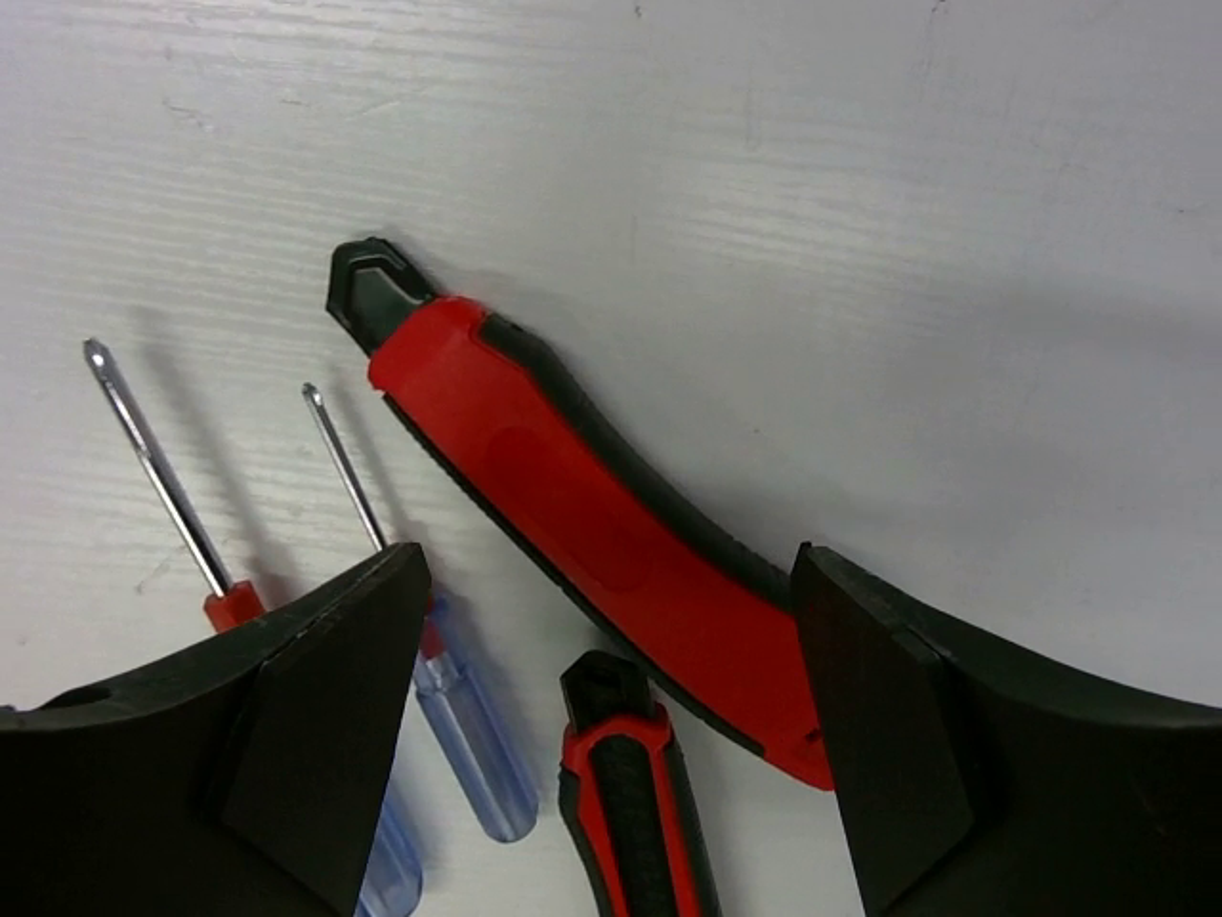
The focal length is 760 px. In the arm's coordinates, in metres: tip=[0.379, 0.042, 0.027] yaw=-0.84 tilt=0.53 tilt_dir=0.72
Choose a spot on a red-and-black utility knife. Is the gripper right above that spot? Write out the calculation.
Red-and-black utility knife: at (485, 396)
Going straight down, the gripper lands at: (604, 545)
Error right in the image ≈ -0.023 m
Error up in the image ≈ 0.031 m
Image right, in the arm's axes = (cos(yaw), sin(yaw)) = (cos(-0.84), sin(-0.84)) = (0.667, -0.745)
Image up, in the arm's axes = (-sin(yaw), cos(yaw)) = (0.745, 0.667)
Move = error right × image right + error up × image up = -0.023 × (0.667, -0.745) + 0.031 × (0.745, 0.667) = (0.008, 0.038) m
Goal = tip + move = (0.379, 0.042) + (0.008, 0.038) = (0.387, 0.080) m
Length of the move = √(0.008² + 0.038²) = 0.039 m
Lined up (within 0.02 m)? 0.039 ≥ 0.02, so no
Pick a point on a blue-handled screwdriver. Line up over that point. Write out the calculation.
Blue-handled screwdriver: at (461, 711)
Going straight down, the gripper lands at: (604, 545)
Error right in the image ≈ -0.035 m
Error up in the image ≈ -0.047 m
Image right, in the arm's axes = (cos(yaw), sin(yaw)) = (cos(-0.84), sin(-0.84)) = (0.667, -0.745)
Image up, in the arm's axes = (-sin(yaw), cos(yaw)) = (0.745, 0.667)
Move = error right × image right + error up × image up = -0.035 × (0.667, -0.745) + (-0.047) × (0.745, 0.667) = (-0.058, -0.005) m
Goal = tip + move = (0.379, 0.042) + (-0.058, -0.005) = (0.321, 0.037) m
Length of the move = √((-0.058)² + (-0.005)²) = 0.058 m
Lined up already (within 0.02 m)? 0.058 ≥ 0.02, so no
